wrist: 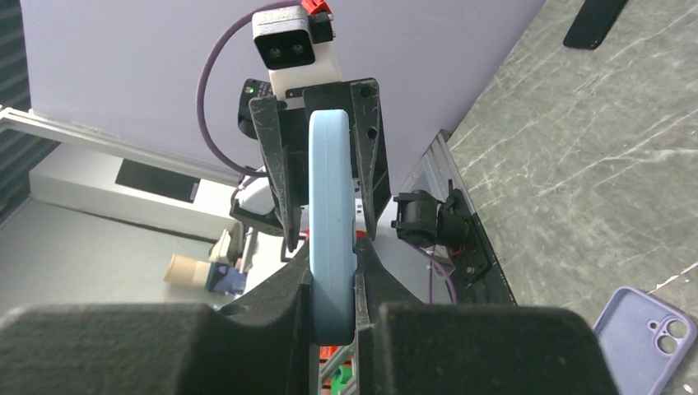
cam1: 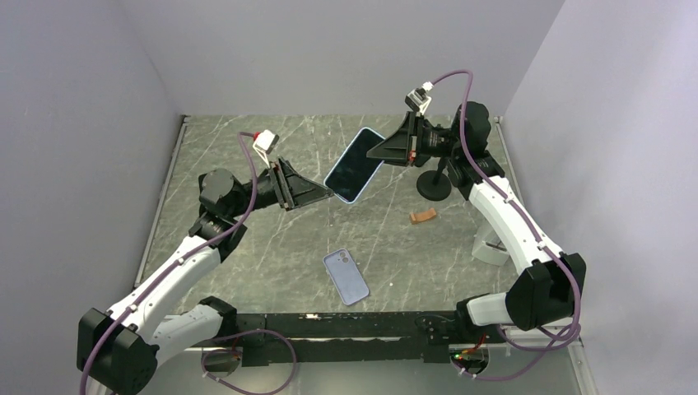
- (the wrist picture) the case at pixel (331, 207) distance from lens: 10.6 cm
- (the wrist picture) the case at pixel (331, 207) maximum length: 7.0 cm
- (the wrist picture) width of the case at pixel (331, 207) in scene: 1.3 cm
